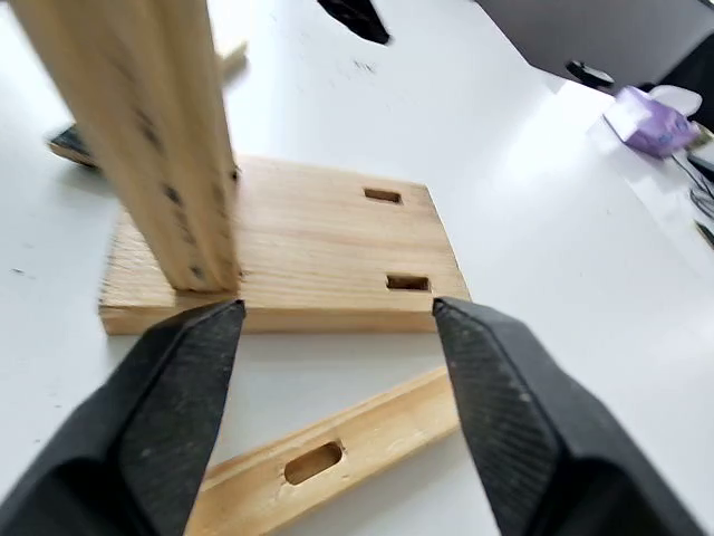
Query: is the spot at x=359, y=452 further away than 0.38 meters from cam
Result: No.
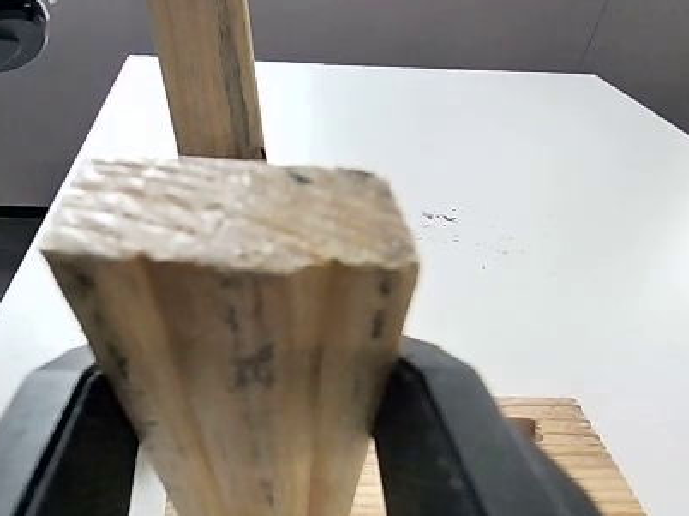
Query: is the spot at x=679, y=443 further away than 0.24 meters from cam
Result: Yes.
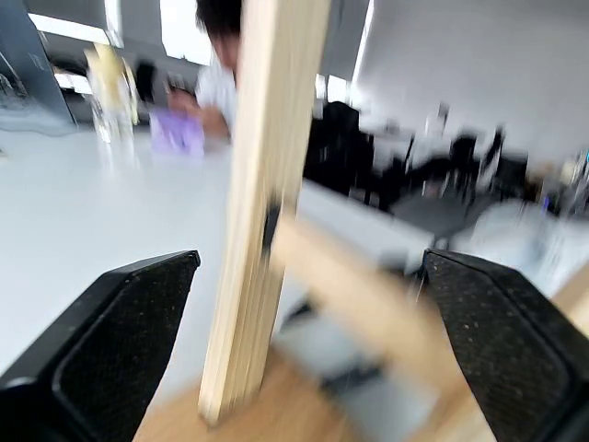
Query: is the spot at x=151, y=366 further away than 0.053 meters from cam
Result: Yes.
